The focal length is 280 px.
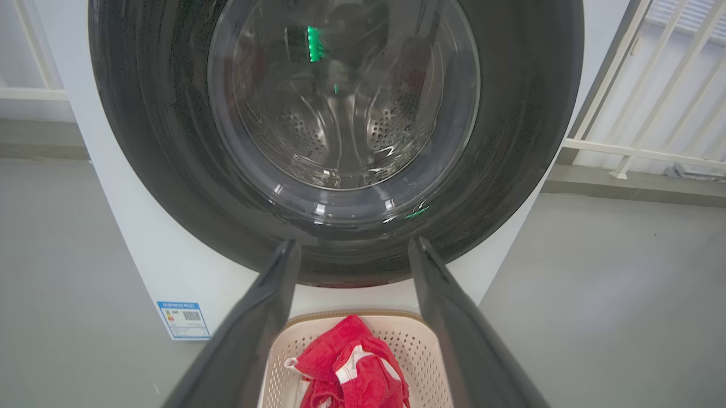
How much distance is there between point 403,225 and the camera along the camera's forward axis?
387 millimetres

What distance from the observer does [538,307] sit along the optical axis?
702 mm

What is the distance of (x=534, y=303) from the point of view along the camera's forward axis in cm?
71.3

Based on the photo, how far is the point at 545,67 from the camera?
0.887 feet

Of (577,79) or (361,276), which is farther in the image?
(361,276)

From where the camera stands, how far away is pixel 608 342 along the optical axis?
2.066ft

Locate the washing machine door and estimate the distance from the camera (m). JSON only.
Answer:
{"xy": [511, 125], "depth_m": 0.306}

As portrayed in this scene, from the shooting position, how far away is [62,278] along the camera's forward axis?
2.049 ft

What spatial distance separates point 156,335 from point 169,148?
47.1 centimetres

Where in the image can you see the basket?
(419,334)

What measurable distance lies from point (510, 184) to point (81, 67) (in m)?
0.48

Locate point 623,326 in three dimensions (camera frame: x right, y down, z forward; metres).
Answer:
(0.658, 0.333, 0.669)

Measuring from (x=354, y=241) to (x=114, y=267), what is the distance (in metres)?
0.67

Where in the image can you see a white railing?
[653,153]

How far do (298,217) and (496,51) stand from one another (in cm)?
30.1

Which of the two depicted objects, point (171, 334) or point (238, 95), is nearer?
point (238, 95)

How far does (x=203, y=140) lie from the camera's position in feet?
1.03

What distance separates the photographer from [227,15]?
26.4cm

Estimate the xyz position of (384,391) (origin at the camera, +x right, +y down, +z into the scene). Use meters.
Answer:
(0.030, 0.258, 0.358)
